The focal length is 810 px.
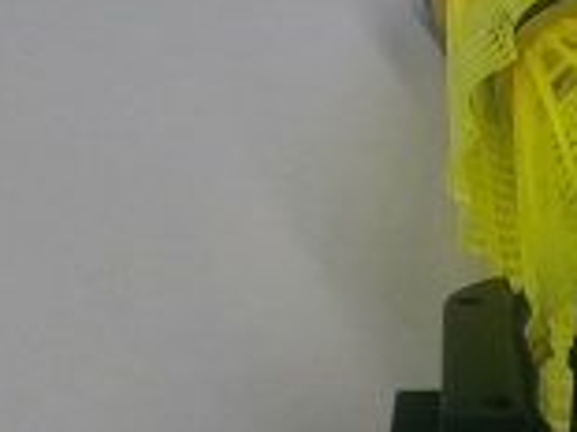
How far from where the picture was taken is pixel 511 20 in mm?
106

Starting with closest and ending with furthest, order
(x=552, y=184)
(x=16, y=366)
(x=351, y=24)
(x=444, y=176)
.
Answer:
(x=552, y=184) < (x=16, y=366) < (x=444, y=176) < (x=351, y=24)

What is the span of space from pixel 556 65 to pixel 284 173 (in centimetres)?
5.8

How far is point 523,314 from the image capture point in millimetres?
89

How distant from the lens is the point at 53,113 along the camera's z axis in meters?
0.158

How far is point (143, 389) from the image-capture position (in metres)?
0.126

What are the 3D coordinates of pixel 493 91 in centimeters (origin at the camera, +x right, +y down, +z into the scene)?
(2.9, -1.8, 11.2)

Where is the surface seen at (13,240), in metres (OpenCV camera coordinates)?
(-0.042, 0.004, 0.142)

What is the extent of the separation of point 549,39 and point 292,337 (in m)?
0.060

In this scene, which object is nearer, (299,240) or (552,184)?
(552,184)

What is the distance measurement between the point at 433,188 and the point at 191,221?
4.3 cm

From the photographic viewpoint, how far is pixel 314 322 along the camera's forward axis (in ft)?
0.435

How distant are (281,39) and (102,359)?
0.076m

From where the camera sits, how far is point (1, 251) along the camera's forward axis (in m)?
0.141

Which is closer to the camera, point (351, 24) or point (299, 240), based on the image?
point (299, 240)

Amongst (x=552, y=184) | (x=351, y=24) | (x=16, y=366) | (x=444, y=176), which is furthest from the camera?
(x=351, y=24)

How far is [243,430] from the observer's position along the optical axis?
12.1 cm

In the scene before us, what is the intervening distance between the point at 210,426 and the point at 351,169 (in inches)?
2.14

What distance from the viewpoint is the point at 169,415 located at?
0.123m

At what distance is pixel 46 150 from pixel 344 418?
0.232 ft

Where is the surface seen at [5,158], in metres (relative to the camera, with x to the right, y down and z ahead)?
(-0.046, -0.009, 0.152)

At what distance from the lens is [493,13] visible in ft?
0.363
